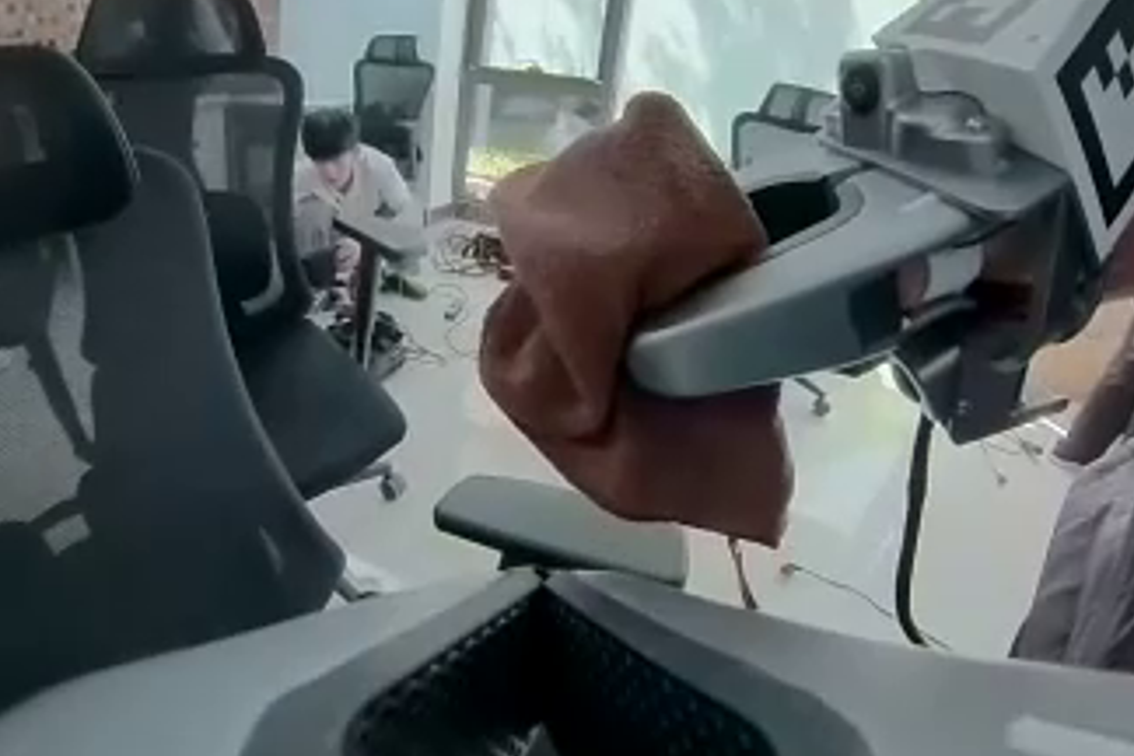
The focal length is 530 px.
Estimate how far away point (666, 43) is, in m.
2.778
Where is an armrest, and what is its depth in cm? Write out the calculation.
Location: (561, 530)
Opposite edges: (434, 513), (685, 540)
Span in the image = √((685 - 434)² + (540 - 513)²) = 252 px
Actual span ≈ 23.8 cm
Depth = focal length × actual span / span in the image = 530 × 23.8 / 252 = 50.1 cm
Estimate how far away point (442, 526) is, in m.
0.493
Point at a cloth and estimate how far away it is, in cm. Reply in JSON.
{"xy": [614, 327], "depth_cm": 13.8}
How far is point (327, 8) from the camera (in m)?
3.028
